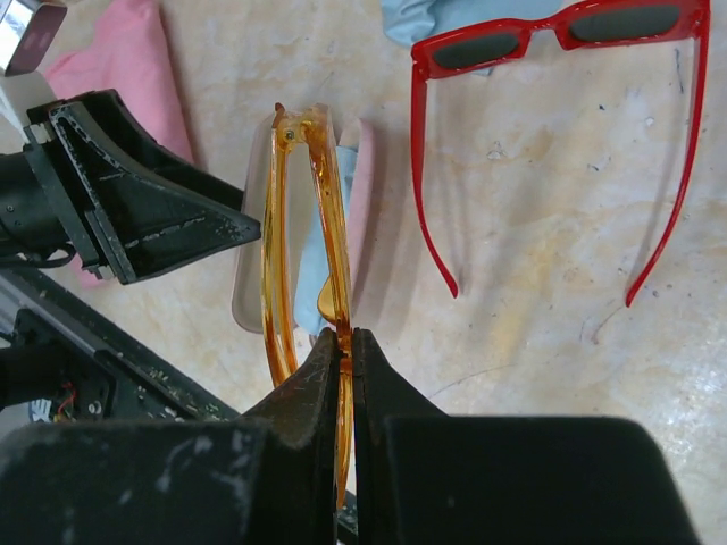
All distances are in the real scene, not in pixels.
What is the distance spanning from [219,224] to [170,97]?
19.9 centimetres

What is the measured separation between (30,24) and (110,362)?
35.1 centimetres

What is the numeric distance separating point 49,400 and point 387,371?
1.771 feet

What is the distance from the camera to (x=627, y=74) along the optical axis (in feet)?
0.81

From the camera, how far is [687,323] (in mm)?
235

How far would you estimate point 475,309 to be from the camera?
289mm

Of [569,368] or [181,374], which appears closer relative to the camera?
[569,368]

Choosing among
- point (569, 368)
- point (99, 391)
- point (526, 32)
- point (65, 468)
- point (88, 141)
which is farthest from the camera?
point (99, 391)

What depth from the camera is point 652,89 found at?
0.24m

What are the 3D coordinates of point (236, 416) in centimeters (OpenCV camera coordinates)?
(-11.3, 12.5, 39.5)

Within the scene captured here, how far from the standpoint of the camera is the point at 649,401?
0.24 meters

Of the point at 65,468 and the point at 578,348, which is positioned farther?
the point at 578,348

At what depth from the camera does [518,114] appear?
27.4cm

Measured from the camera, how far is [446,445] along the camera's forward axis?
0.108 feet

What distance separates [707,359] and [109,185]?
329mm

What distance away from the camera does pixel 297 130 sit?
0.11 metres

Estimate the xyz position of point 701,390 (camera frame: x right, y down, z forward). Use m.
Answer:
(0.179, 0.060, 0.233)

